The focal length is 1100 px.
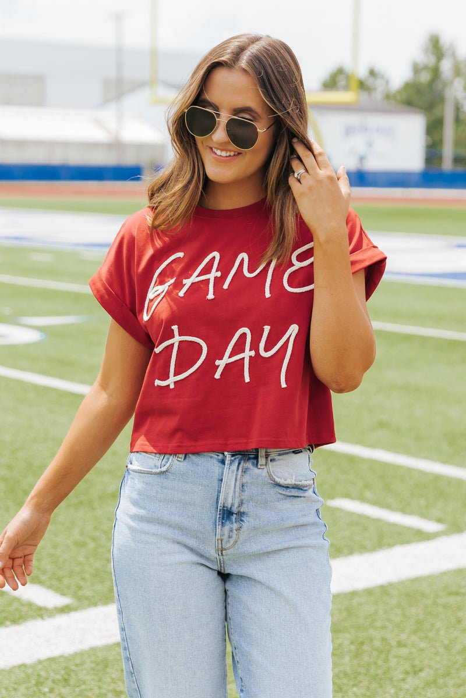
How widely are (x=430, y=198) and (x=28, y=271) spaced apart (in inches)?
1328

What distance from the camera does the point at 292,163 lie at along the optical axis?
89.3 inches

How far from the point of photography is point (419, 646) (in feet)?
12.6

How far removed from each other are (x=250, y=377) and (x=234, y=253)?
262 mm

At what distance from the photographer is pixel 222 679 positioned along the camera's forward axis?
7.49 ft

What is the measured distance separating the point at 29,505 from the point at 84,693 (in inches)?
46.8

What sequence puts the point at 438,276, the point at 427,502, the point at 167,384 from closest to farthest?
the point at 167,384
the point at 427,502
the point at 438,276

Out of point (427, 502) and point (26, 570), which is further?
point (427, 502)

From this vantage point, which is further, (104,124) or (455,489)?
(104,124)

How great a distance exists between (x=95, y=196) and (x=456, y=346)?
105 feet

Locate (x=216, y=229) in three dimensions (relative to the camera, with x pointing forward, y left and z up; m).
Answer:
(2.33, 0.04, 0.25)

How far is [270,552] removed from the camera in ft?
7.27

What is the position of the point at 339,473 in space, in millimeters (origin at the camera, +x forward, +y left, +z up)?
(5938, -571, -668)

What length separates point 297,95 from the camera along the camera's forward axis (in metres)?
2.31

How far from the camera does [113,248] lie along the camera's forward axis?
2428mm

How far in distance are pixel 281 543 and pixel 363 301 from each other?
0.53 m

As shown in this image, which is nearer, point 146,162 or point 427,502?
point 427,502

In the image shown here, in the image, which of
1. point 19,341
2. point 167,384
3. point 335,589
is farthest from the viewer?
point 19,341

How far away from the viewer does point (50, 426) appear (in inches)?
269

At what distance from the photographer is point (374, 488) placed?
5652mm

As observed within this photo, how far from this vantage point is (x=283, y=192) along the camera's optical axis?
2.31 metres

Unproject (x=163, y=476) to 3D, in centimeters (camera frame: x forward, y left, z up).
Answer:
(226, 14, -26)

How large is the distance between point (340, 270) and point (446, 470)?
4045mm
